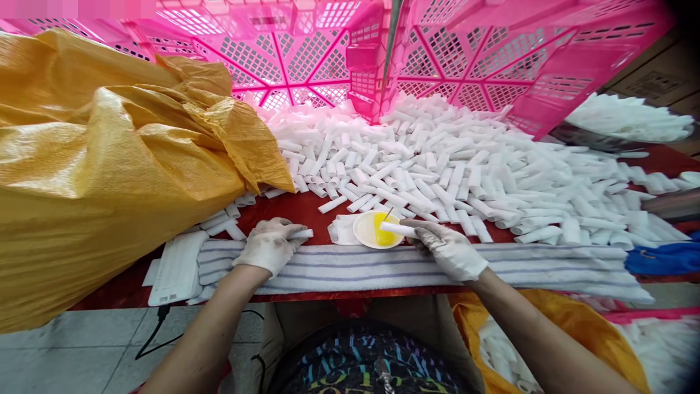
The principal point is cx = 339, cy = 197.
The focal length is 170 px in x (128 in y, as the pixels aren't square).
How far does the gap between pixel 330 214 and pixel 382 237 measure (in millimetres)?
132

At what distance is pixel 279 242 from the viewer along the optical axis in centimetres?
27.4

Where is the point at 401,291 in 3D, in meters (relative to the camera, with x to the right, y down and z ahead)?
(0.106, 0.212, 0.292)

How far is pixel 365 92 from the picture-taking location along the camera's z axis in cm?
49.1

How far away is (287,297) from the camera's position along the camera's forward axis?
0.291m

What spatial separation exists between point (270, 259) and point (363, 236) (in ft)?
0.567

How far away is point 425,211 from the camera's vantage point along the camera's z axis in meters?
0.365

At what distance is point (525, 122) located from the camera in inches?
21.05

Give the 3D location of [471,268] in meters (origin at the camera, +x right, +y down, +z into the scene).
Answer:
(0.171, 0.121, 0.222)

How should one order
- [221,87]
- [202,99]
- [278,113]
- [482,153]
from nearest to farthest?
1. [202,99]
2. [221,87]
3. [482,153]
4. [278,113]

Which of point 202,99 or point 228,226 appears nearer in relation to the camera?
point 202,99

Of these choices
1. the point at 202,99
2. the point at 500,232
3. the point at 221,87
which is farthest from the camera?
the point at 500,232

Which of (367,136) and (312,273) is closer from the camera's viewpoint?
(312,273)

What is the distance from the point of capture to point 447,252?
239 mm

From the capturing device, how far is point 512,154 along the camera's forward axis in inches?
16.00

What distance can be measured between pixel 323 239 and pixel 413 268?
0.178 metres

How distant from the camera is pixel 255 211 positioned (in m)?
0.398

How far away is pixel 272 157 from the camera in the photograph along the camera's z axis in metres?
0.312

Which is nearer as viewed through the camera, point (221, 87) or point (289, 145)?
point (221, 87)

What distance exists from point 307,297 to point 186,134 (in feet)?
1.228

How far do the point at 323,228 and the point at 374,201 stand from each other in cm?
14.0

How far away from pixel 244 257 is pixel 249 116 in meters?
0.282

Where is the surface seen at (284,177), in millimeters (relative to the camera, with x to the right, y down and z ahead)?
(-113, -56, 355)
